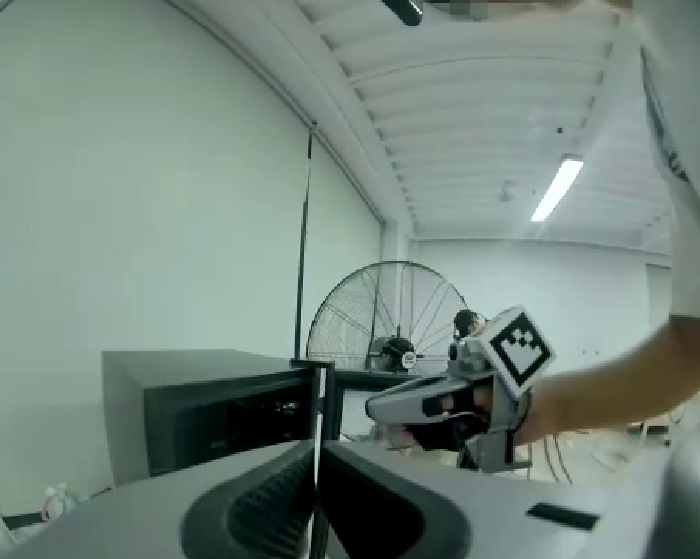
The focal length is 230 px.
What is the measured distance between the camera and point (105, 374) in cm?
28.1

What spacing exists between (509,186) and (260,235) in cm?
295.7

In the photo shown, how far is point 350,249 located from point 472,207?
84.92 inches

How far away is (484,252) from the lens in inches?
139.77

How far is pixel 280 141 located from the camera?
1338 millimetres

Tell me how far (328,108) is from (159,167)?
132.5cm

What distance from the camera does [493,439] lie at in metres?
0.187

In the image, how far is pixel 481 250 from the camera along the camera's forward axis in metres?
3.574

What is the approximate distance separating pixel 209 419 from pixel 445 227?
159.98 inches

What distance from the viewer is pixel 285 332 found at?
1257 mm

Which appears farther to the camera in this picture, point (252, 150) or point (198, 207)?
point (252, 150)

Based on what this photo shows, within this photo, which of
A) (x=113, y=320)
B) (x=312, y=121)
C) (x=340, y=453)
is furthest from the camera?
(x=312, y=121)

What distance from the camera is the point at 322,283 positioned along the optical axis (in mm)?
1681

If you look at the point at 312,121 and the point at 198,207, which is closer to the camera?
the point at 198,207

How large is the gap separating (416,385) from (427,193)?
3.239 metres

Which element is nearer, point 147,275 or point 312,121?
point 147,275

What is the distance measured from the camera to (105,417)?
10.71 inches

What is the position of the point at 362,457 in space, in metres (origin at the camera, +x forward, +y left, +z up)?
(0.078, -0.007, -0.071)

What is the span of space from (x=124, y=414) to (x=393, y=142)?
8.797ft

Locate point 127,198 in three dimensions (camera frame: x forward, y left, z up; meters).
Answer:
(0.558, 0.707, 0.306)

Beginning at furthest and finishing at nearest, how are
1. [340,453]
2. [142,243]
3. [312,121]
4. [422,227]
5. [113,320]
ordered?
[422,227], [312,121], [142,243], [113,320], [340,453]

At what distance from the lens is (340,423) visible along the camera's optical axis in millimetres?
453

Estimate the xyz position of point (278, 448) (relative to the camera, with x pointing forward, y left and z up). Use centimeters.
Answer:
(8.2, 3.0, -7.4)
